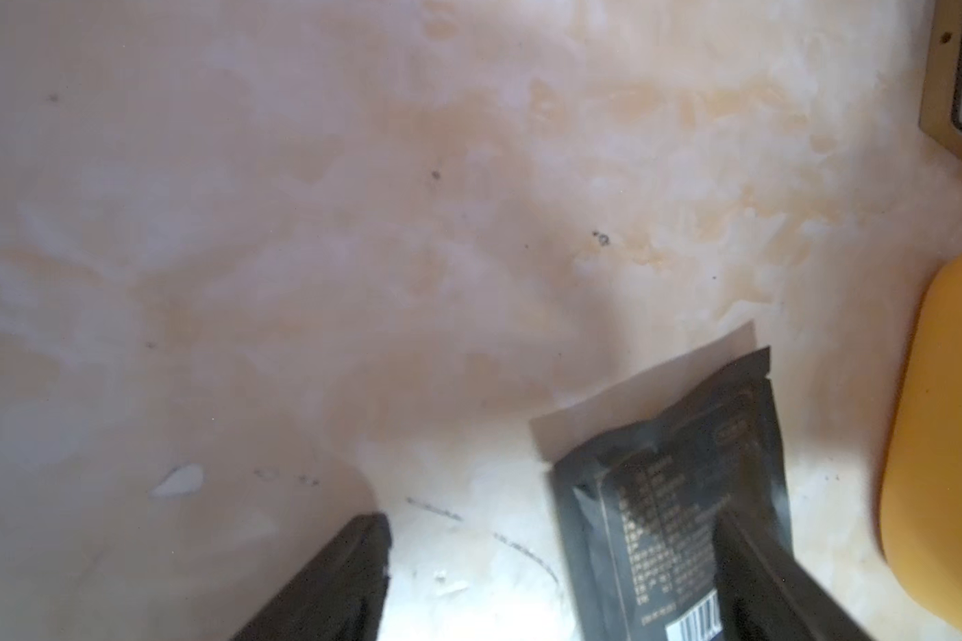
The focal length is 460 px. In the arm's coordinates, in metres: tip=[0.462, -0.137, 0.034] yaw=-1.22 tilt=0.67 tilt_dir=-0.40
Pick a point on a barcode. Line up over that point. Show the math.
Barcode: pixel (695, 629)
Going straight down, the gripper lands at: (510, 501)
Offset right in the image ~ 0.057 m
Offset up in the image ~ -0.047 m
Image right, in the arm's axes = (cos(yaw), sin(yaw)) = (cos(-1.22), sin(-1.22)) = (0.344, -0.939)
Image up, in the arm's axes = (-sin(yaw), cos(yaw)) = (0.939, 0.344)
Move = offset right * image right + offset up * image up = 0.057 * (0.344, -0.939) + (-0.047) * (0.939, 0.344) = (-0.025, -0.070) m
New position = tip + move = (0.462, -0.137) + (-0.025, -0.070) = (0.437, -0.207) m
Distance to move = sqrt((-0.025)**2 + (-0.070)**2) = 0.074 m
Lined up before moving (within 0.02 m)? 0.074 >= 0.02, so no
